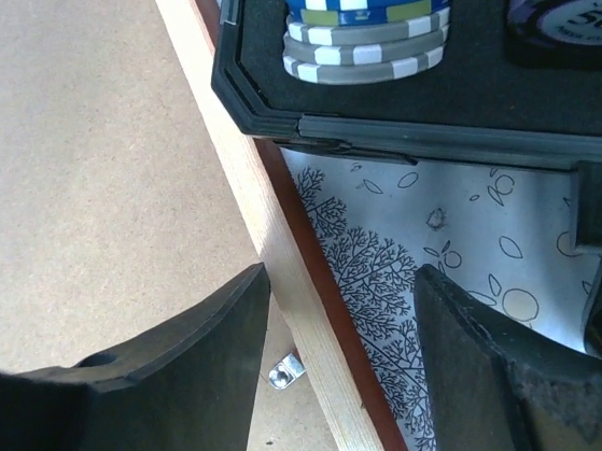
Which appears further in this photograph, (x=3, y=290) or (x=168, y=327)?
(x=3, y=290)

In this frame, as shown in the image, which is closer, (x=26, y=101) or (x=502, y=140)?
(x=502, y=140)

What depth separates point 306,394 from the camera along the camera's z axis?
15.6cm

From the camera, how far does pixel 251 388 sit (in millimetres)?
125

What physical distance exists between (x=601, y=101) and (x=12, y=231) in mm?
221

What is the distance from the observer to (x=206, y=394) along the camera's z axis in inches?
3.42

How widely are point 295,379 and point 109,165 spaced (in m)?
0.109

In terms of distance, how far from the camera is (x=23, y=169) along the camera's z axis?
20.6 centimetres

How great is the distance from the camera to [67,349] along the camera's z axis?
0.197 m

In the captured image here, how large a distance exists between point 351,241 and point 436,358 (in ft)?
0.181

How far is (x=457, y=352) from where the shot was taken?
0.308 feet

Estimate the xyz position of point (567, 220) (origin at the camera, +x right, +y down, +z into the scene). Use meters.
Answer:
(0.080, -0.002, 0.132)

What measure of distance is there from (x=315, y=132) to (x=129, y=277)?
11.0 cm

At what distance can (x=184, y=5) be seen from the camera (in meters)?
0.162

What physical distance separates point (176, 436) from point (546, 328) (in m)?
0.112

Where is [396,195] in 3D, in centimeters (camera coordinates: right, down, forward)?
(3.2, -1.0, 15.3)

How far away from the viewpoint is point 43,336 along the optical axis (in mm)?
202

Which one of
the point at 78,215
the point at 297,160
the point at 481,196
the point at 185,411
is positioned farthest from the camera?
the point at 78,215

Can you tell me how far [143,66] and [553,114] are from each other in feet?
0.488

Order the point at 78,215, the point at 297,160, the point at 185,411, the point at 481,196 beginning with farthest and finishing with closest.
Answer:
1. the point at 78,215
2. the point at 297,160
3. the point at 481,196
4. the point at 185,411

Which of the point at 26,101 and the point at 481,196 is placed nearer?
the point at 481,196

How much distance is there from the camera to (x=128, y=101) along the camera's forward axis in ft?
0.605

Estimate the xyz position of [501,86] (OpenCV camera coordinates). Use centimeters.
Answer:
(4.2, -2.9, 9.2)
